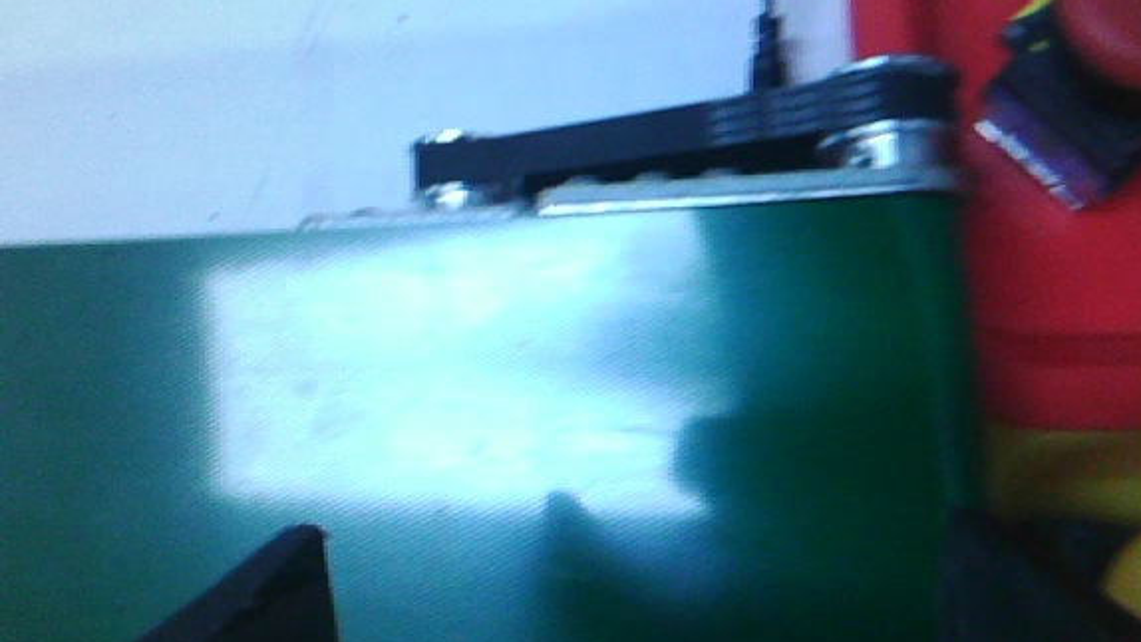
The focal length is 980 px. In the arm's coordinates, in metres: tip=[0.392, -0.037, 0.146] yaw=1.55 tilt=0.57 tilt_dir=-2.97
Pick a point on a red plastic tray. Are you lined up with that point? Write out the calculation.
Red plastic tray: pixel (1124, 311)
Going straight down, the gripper lands at: (695, 571)
Gap right in the image ≈ 0.099 m
Gap up in the image ≈ 0.056 m
Image right, in the arm's axes = (cos(yaw), sin(yaw)) = (cos(1.55), sin(1.55)) = (0.021, 1.000)
Image up, in the arm's axes = (-sin(yaw), cos(yaw)) = (-1.000, 0.021)
Move = gap right × image right + gap up × image up = 0.099 × (0.021, 1.000) + 0.056 × (-1.000, 0.021) = (-0.054, 0.100) m
Target = tip + move = (0.392, -0.037) + (-0.054, 0.100) = (0.338, 0.063) m
Length of the move = √((-0.054)² + 0.100²) = 0.114 m
Lined up (within 0.02 m)? 0.114 ≥ 0.02, so no
